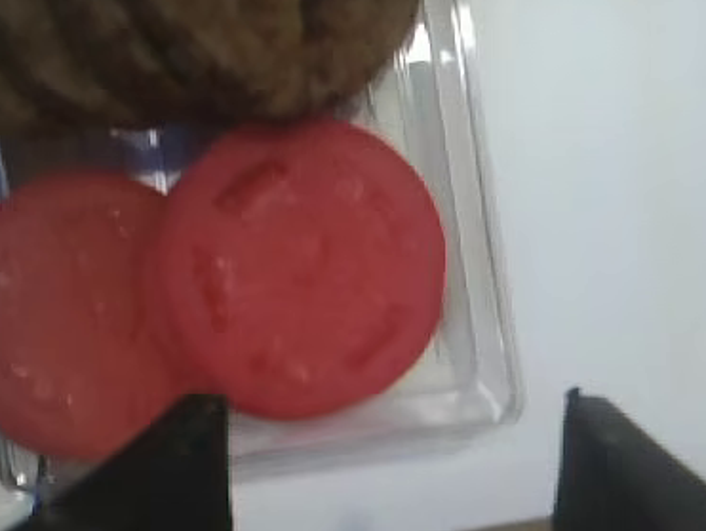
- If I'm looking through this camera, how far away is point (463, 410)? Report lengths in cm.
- 28.1 cm
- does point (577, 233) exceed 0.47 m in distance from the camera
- no
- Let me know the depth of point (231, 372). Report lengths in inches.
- 9.7 in
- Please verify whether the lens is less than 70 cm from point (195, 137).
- yes
